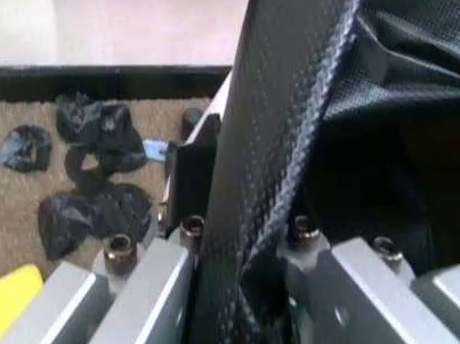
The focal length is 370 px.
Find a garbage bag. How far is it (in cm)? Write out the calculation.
Position in the image: (25, 152)
Edges: (0, 149), (50, 149)
Size in the image = 50 - 0 = 50 px
Real size ≈ 6.1 cm
Distance from the camera = focal length × real size / size in the image = 370 × 6.1 / 50 = 45.1 cm
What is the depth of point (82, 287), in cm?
7.8
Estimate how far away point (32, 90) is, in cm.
49.8
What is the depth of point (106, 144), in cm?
51.9
